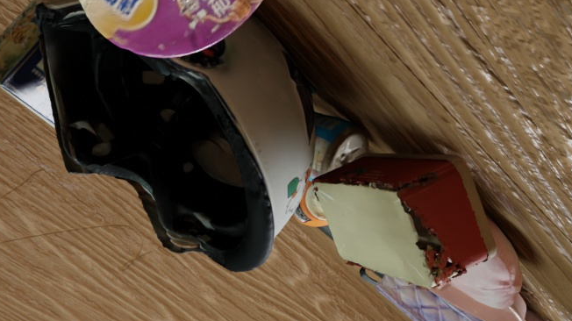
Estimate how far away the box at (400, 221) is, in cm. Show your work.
Edges: (313, 214), (485, 214)
Real span ≈ 13.7 cm
Span in pixels = 485 - 313 = 172 px
Focal length ≈ 810 px
Depth = focal length × real span / span in pixels = 810 × 13.7 / 172 = 64.5 cm
